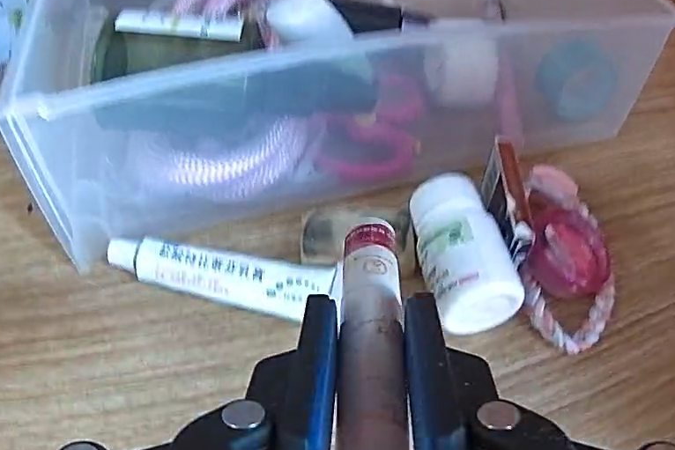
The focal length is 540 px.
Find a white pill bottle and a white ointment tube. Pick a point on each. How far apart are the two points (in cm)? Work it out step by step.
White pill bottle: at (463, 263), depth ≈ 16.3 cm
White ointment tube: at (220, 276), depth ≈ 17.0 cm
Offset across the image ≈ 7.7 cm
Depth offset = 17.0 − 16.3 = 0.7 cm
Distance = √(offset across the image² + depth offset²) = √(7.7² + 0.7²) = 7.7 cm
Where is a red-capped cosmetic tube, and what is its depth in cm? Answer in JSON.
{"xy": [370, 303], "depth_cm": 11.7}
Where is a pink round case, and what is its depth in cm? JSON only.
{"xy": [564, 254], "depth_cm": 18.2}
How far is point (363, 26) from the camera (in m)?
0.25
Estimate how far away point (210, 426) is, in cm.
7.2
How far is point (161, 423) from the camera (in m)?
0.14
